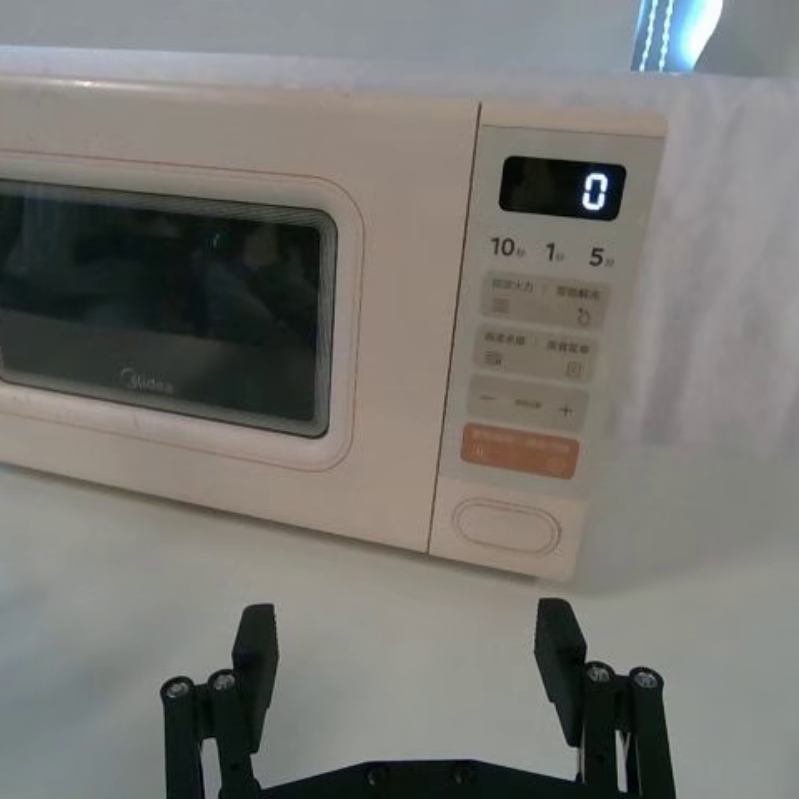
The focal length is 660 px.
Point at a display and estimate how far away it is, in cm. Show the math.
Position in the image: (548, 187)
Opposite edges: (501, 182), (622, 193)
Apparent span = √((622 - 501)² + (193 - 182)²) = 121 px
Real span ≈ 5.3 cm
Depth = focal length · real span / apparent span = 660 · 5.3 / 121 = 28.9 cm
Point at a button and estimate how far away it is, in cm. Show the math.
Position in the image: (488, 523)
Opposite edges: (453, 516), (557, 536)
Apparent span = √((557 - 453)² + (536 - 516)²) = 106 px
Real span ≈ 5.7 cm
Depth = focal length · real span / apparent span = 660 · 5.7 / 106 = 35.5 cm
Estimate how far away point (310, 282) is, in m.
0.341
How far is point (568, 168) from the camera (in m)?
0.288
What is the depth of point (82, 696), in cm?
28.5
